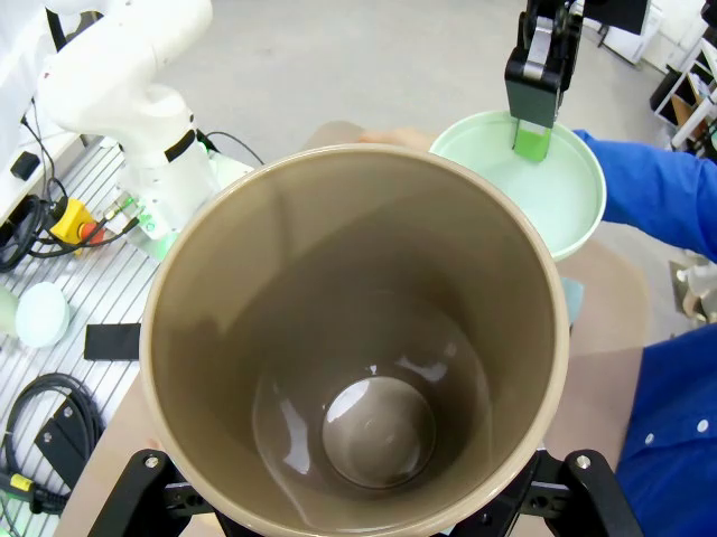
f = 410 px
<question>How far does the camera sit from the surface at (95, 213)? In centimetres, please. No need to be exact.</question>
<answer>65 centimetres.</answer>
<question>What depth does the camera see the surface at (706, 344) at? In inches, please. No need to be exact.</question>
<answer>15 inches.</answer>
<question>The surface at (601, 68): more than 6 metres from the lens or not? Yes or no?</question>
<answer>No.</answer>
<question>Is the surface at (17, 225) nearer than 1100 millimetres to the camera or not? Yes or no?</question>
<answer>Yes.</answer>
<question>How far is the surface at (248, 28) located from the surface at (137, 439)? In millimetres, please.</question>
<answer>2485 millimetres.</answer>
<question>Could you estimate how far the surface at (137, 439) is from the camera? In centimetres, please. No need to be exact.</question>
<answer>39 centimetres.</answer>
